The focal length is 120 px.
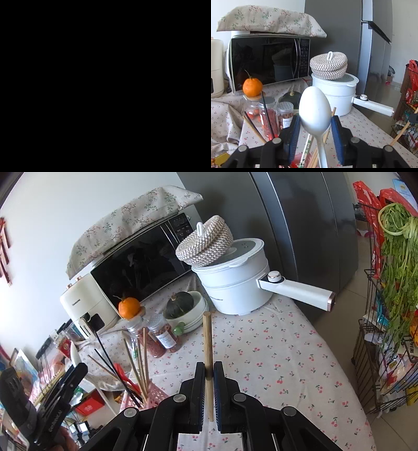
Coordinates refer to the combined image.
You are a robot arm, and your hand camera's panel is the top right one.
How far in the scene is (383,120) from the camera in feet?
3.278

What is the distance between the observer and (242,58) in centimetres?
42.3

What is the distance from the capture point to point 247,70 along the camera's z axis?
46.2cm

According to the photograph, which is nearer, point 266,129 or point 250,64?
point 266,129

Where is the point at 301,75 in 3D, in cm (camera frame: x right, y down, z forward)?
(-7.9, -5.3, 69.1)

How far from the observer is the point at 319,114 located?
0.114 metres

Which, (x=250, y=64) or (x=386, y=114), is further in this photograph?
(x=250, y=64)

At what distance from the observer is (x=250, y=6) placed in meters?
0.357

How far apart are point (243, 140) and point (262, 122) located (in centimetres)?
11.0

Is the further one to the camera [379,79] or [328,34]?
[379,79]

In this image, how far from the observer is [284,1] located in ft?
2.471

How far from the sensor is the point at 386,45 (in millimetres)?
891

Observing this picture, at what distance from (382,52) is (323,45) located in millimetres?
483

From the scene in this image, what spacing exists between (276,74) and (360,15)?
1.960ft

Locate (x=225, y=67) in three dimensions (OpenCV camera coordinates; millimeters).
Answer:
(-458, -95, 460)

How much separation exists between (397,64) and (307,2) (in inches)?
97.75

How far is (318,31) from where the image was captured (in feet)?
2.046
